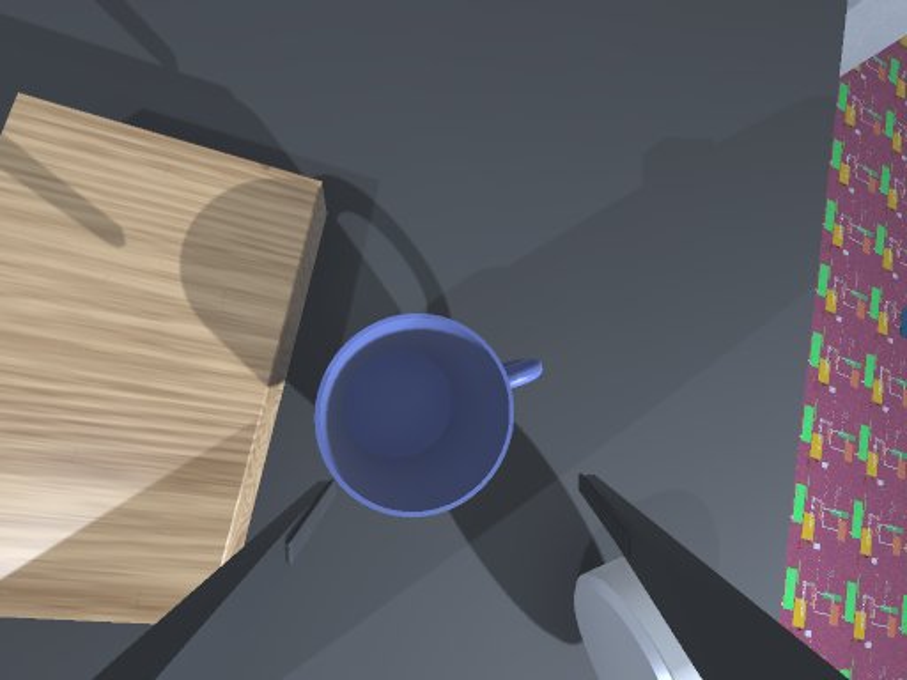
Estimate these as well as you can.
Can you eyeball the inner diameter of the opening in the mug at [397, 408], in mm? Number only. 75
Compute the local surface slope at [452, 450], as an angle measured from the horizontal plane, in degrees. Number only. 83
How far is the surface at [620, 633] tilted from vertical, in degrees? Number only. 0
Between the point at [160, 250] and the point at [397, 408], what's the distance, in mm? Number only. 136
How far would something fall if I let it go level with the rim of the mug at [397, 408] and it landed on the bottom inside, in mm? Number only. 75
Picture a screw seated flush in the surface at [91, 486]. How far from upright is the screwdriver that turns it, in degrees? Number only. 0
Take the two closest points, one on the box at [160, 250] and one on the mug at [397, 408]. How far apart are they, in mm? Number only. 26
